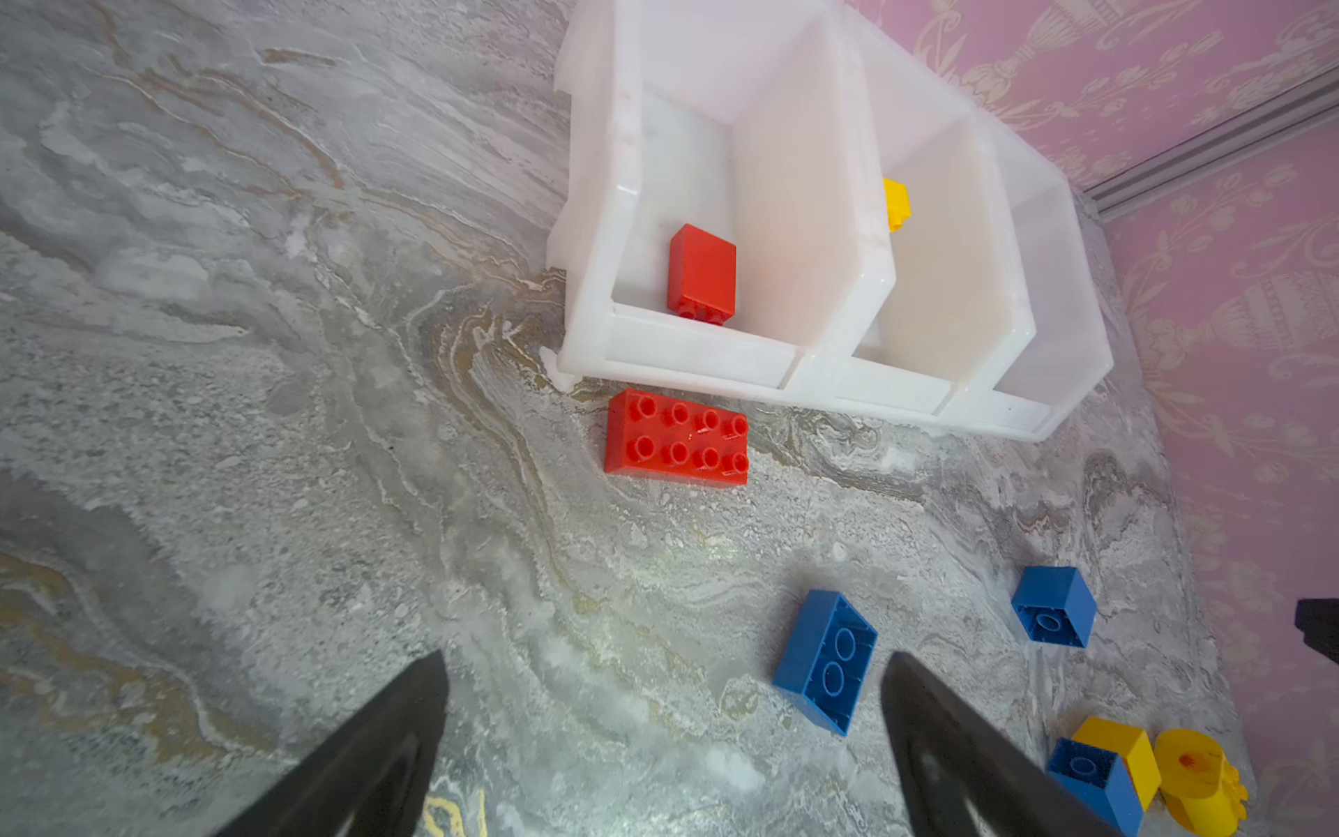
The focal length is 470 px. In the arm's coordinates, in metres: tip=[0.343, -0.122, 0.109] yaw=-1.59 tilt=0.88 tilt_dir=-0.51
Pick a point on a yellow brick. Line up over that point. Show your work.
Yellow brick: at (1104, 734)
Where the gripper would land: (529, 623)
Error right in the picture ≈ 0.405 m
Error up in the picture ≈ -0.093 m
Picture right, in the arm's axes = (cos(yaw), sin(yaw)) = (cos(-1.59), sin(-1.59)) = (-0.019, -1.000)
Picture up, in the arm's axes = (-sin(yaw), cos(yaw)) = (1.000, -0.019)
Move = error right × picture right + error up × picture up = 0.405 × (-0.019, -1.000) + (-0.093) × (1.000, -0.019) = (-0.101, -0.403) m
Target = tip + move = (0.343, -0.122) + (-0.101, -0.403) = (0.242, -0.525) m
Distance to move = √((-0.101)² + (-0.403)²) = 0.415 m
Lined up before the move (within 0.02 m)? 0.415 ≥ 0.02, so no
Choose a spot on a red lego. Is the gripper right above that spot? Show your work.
Red lego: at (671, 440)
Where the gripper would land: (529, 623)
Error right in the picture ≈ 0.052 m
Error up in the picture ≈ 0.068 m
Picture right, in the arm's axes = (cos(yaw), sin(yaw)) = (cos(-1.59), sin(-1.59)) = (-0.019, -1.000)
Picture up, in the arm's axes = (-sin(yaw), cos(yaw)) = (1.000, -0.019)
Move = error right × picture right + error up × picture up = 0.052 × (-0.019, -1.000) + 0.068 × (1.000, -0.019) = (0.067, -0.053) m
Target = tip + move = (0.343, -0.122) + (0.067, -0.053) = (0.410, -0.175) m
Distance to move = √(0.067² + (-0.053)²) = 0.085 m
Lined up (within 0.02 m)? 0.085 ≥ 0.02, so no
